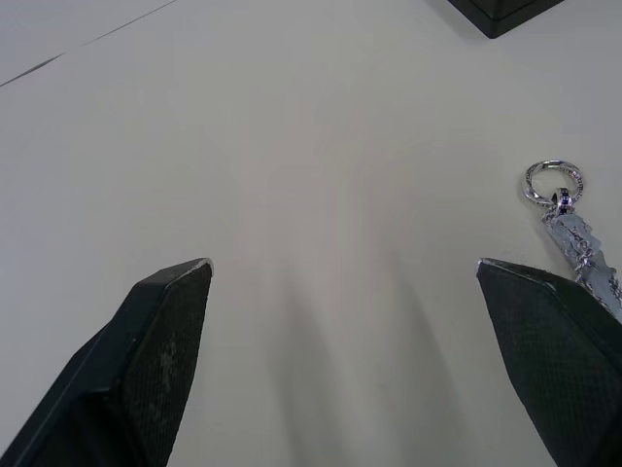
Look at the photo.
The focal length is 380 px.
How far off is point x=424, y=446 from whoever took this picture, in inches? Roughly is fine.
4
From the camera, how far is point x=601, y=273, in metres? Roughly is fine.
0.12
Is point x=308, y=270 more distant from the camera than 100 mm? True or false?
true
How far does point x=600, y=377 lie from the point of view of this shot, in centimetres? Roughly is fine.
6
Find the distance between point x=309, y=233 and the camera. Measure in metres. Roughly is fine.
0.15
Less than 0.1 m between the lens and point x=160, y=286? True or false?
true
